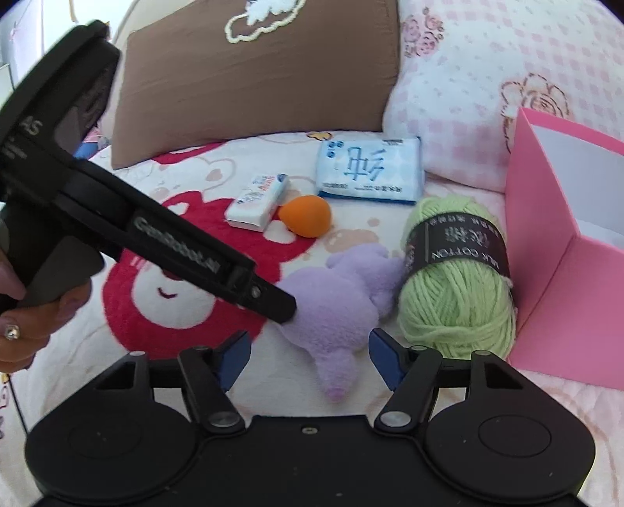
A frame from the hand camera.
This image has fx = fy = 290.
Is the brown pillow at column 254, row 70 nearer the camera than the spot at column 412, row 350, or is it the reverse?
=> the spot at column 412, row 350
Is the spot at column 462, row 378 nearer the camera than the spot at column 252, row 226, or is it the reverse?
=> the spot at column 462, row 378
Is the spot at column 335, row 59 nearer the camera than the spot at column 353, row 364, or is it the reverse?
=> the spot at column 353, row 364
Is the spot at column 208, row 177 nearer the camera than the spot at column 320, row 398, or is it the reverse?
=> the spot at column 320, row 398
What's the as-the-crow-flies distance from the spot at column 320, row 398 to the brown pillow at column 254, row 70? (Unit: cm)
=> 44.0 cm
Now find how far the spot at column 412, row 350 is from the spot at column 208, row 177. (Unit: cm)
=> 38.2 cm
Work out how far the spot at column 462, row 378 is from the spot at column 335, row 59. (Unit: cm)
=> 41.1 cm
